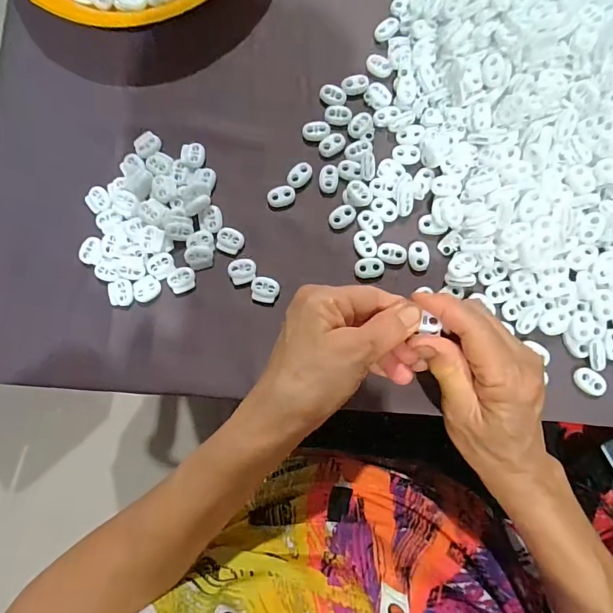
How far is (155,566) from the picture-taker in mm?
229

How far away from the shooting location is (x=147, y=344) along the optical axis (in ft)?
1.110

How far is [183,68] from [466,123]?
0.243 m

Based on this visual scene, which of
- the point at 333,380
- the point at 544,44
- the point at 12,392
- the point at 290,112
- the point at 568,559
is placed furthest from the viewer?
the point at 12,392

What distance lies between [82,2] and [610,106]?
41.9 cm

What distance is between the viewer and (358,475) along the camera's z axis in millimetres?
323

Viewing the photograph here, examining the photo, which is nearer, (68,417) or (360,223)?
(360,223)

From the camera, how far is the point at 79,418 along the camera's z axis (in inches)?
35.95

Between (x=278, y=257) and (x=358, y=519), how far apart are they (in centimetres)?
20.0

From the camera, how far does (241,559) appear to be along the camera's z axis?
281 mm

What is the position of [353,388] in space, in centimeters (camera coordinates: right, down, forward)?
(2.4, 4.2, 21.9)

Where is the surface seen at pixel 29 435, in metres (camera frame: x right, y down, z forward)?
(-0.581, 0.271, 0.896)

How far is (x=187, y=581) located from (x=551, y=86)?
40.4 centimetres

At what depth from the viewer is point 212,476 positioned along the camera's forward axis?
218 millimetres

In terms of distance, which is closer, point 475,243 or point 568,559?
point 568,559

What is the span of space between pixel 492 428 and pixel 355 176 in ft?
0.683

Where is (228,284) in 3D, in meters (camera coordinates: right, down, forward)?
(-0.061, -0.017, 0.338)

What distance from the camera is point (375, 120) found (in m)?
0.345

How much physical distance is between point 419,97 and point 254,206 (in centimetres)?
15.6

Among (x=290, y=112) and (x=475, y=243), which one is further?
(x=290, y=112)

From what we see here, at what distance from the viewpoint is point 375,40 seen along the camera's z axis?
0.356 meters

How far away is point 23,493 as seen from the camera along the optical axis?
90.0cm

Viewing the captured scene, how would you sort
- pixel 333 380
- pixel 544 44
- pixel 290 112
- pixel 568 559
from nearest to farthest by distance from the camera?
pixel 333 380 → pixel 568 559 → pixel 544 44 → pixel 290 112
